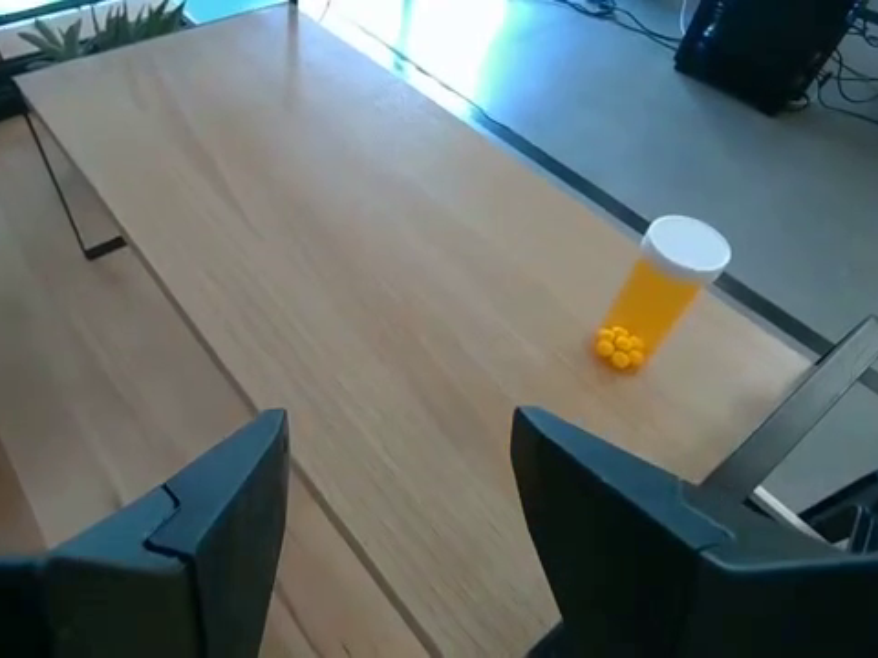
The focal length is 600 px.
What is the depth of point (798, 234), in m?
1.786
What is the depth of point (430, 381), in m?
0.228
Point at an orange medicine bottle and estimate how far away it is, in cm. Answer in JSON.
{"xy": [685, 253], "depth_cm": 19.1}
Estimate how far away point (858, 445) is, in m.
1.323
